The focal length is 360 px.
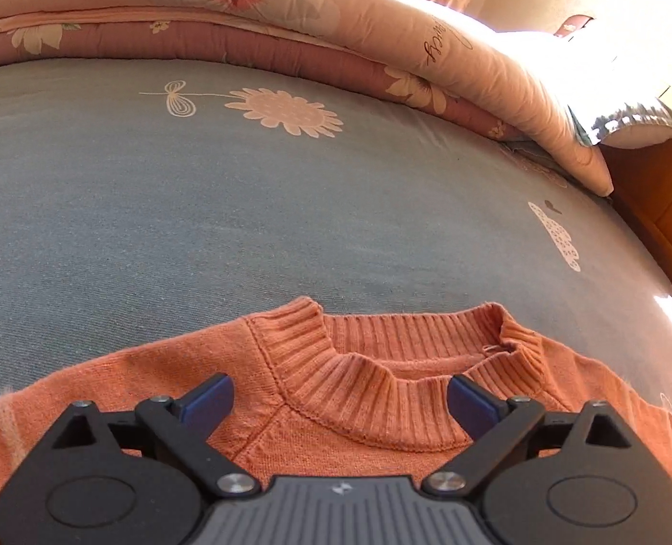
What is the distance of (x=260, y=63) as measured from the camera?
1.699ft

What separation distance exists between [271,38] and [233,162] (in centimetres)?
34.9

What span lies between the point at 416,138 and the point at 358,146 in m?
0.136

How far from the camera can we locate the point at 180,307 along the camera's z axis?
182 millimetres

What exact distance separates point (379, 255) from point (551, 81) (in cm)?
75.9

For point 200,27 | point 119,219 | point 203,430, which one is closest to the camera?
point 203,430

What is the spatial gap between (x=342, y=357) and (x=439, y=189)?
0.270 meters

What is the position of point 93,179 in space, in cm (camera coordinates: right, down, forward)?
(-18.9, -7.5, 22.7)

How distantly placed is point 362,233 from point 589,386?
229 millimetres

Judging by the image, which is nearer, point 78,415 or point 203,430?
point 78,415

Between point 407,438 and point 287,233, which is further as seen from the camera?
point 287,233

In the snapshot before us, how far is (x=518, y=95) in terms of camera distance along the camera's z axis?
551 millimetres

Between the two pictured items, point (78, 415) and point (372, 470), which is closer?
point (78, 415)

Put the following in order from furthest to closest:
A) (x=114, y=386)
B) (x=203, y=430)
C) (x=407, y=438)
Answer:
(x=407, y=438) → (x=114, y=386) → (x=203, y=430)

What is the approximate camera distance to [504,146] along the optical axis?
2.191ft

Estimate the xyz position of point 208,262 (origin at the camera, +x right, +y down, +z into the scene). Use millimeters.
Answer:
(-78, -6, 210)

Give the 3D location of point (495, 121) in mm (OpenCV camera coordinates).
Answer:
(325, -316, 638)

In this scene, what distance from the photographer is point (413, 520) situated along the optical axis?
48 mm

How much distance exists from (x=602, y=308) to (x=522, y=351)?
24.0cm

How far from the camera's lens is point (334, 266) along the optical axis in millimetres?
243

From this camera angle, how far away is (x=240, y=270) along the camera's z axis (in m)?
0.214

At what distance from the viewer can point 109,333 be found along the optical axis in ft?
0.511

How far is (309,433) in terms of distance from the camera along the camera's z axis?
0.155m
